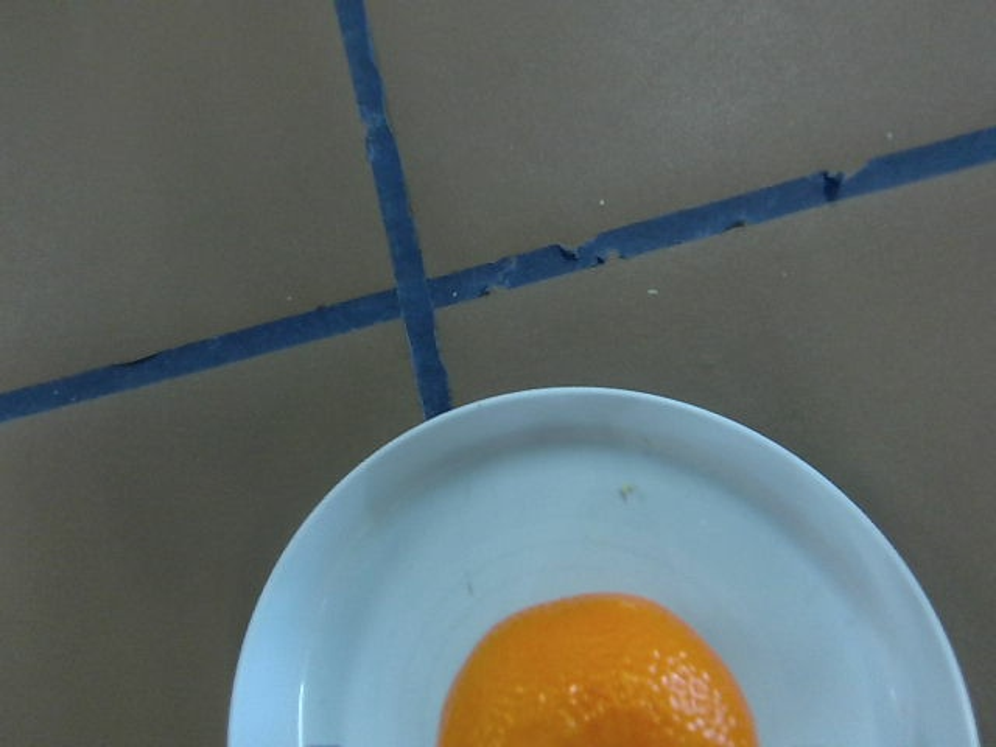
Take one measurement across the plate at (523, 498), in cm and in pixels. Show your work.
Physical size ≈ 16.3 cm
Edge pixels: (276, 568), (906, 568)
Size in pixels = 906 - 276 = 630 px
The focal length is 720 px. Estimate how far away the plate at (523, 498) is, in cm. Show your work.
Distance = focal length × physical size / size in pixels = 720 × 16.3 / 630 = 18.6 cm
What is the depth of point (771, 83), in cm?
21.5
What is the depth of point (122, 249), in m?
0.245
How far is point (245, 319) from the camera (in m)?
0.234
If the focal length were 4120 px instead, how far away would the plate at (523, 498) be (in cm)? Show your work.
Distance = focal length × physical size / size in pixels = 4120 × 16.3 / 630 = 106.6 cm
